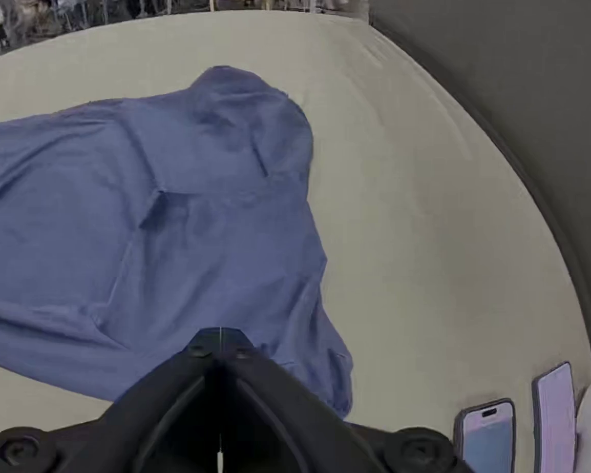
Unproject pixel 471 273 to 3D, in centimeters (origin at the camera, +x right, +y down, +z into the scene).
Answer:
(20.8, 4.5, 30.7)

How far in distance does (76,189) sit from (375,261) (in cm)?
37.1

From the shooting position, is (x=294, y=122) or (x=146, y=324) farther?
(x=294, y=122)

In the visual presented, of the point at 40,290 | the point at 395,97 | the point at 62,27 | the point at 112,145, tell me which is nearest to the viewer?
the point at 40,290

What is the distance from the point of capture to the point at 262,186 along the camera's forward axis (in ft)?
1.07

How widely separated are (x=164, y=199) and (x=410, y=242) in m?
0.28

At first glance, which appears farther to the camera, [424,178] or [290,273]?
[424,178]

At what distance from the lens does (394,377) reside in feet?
0.77

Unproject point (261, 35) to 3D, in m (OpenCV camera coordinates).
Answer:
(-0.067, -0.569, 0.699)

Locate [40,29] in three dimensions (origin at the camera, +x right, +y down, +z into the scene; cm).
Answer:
(-311.6, -271.8, 205.0)

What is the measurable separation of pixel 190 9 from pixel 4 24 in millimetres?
2438

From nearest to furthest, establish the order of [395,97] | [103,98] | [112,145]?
[112,145], [103,98], [395,97]

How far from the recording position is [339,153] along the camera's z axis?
395mm

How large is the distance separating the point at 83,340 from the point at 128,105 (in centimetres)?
40.6

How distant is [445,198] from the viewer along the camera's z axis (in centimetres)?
37.2

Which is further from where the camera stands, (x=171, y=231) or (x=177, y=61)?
(x=177, y=61)

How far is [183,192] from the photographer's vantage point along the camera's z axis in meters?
0.31

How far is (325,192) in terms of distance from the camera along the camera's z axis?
13.66 inches

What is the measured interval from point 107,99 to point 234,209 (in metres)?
0.39

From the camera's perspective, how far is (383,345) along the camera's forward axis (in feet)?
0.82

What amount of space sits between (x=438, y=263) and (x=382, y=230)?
0.244 ft

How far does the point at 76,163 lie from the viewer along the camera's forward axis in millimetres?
324

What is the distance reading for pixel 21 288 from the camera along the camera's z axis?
205 mm
